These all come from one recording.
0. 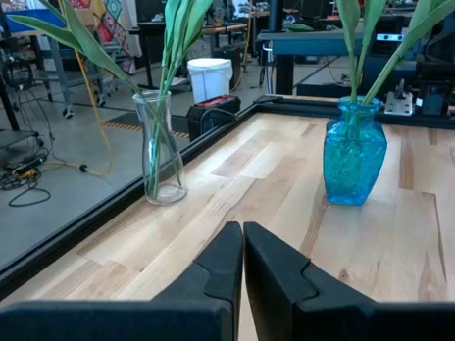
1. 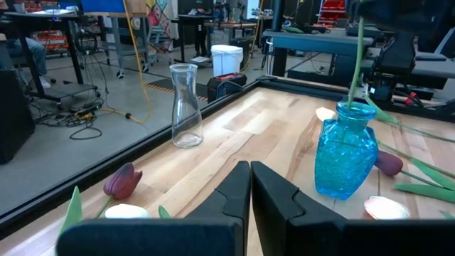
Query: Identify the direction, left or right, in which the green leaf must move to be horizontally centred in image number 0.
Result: right
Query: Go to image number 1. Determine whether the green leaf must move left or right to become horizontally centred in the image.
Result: left
